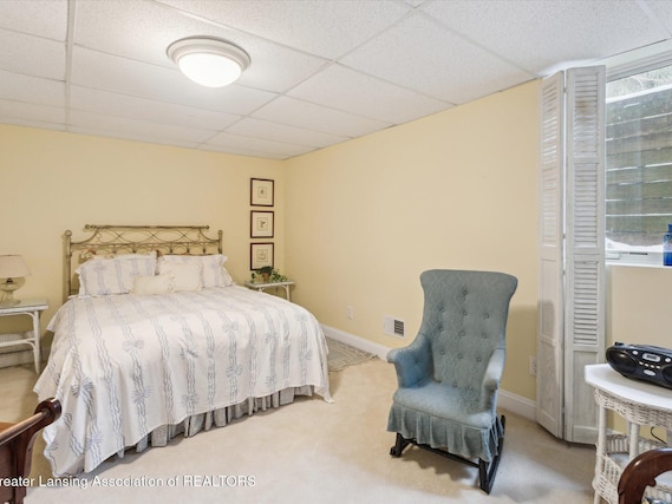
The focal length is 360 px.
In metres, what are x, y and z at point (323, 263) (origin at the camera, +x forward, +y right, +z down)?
(4.66, -0.17, 0.15)

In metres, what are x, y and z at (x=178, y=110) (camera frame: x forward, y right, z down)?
(3.06, -1.35, -1.22)

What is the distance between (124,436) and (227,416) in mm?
673

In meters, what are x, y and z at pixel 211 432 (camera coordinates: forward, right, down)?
(2.43, -0.85, 1.23)

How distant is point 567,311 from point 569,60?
5.05 feet

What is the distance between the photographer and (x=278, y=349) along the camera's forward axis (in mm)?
2751

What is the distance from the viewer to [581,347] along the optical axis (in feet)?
7.35

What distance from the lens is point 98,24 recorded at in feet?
5.81

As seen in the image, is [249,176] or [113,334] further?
[249,176]

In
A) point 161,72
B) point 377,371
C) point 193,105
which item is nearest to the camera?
point 161,72

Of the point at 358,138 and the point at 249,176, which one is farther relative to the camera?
the point at 249,176

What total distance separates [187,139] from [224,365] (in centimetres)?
275

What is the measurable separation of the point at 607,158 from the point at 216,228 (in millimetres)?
4129

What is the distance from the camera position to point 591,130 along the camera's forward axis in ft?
7.32

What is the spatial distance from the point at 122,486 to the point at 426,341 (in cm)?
195

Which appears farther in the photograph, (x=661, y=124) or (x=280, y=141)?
(x=280, y=141)

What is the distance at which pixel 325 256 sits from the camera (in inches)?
182

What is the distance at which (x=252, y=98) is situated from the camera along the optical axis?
2808 millimetres

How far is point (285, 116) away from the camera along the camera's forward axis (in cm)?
325

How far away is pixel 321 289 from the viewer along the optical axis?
470 cm

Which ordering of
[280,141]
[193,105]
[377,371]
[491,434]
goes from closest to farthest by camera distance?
[491,434] < [193,105] < [377,371] < [280,141]

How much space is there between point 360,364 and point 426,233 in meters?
1.47

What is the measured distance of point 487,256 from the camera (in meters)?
2.86
